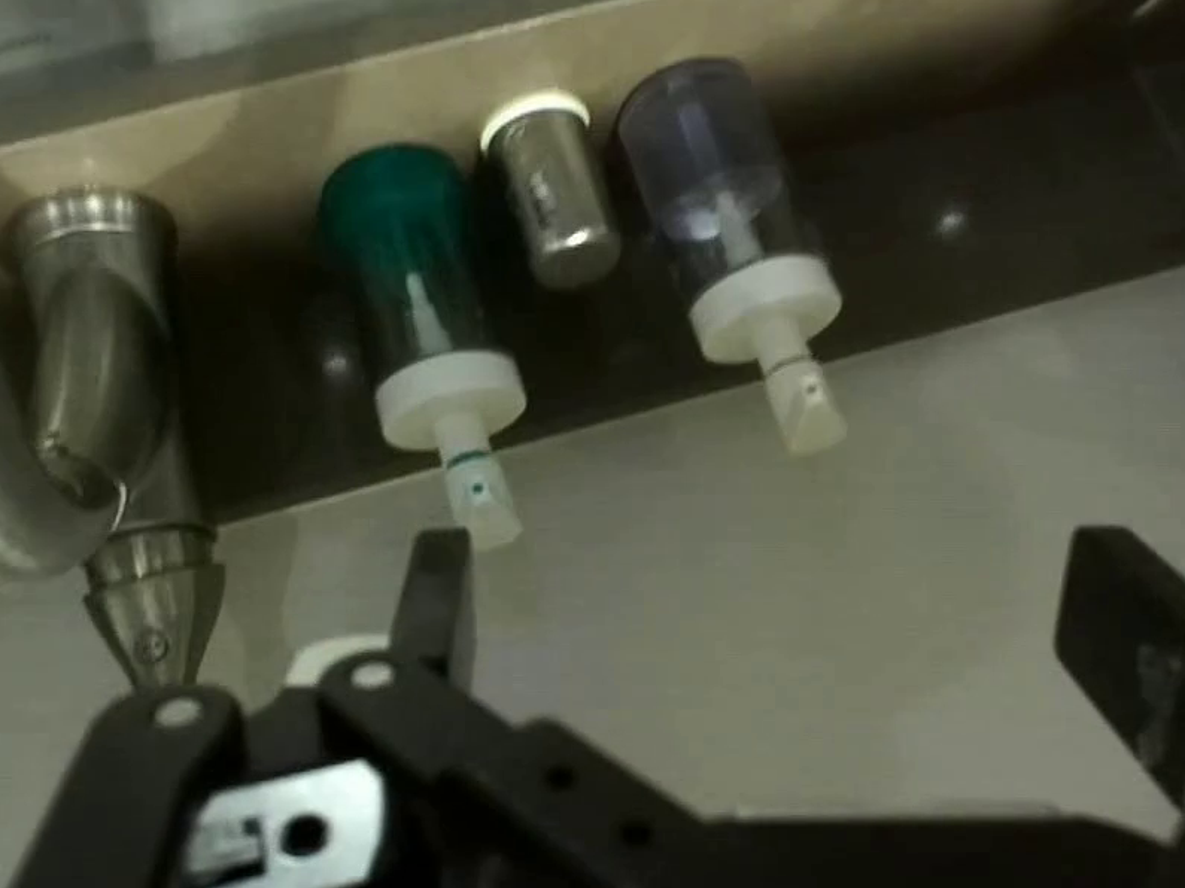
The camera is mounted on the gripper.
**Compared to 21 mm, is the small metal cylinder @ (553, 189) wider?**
Yes.

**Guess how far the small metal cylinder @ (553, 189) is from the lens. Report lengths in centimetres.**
44.2 cm.

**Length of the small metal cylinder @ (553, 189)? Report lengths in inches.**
3.3 in.

